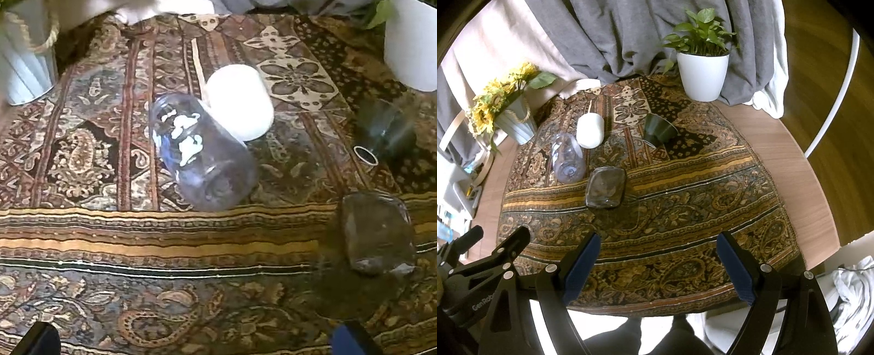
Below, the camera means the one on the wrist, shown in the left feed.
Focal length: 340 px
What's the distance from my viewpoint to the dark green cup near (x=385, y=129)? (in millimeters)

About 325 mm

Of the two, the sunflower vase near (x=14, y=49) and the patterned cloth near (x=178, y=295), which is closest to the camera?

The patterned cloth

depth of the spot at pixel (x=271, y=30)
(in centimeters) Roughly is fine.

About 55 cm

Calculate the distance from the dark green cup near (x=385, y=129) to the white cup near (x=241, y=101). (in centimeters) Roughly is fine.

About 16 cm

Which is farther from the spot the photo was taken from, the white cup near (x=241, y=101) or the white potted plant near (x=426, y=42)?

The white potted plant

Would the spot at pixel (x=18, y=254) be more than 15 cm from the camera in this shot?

Yes

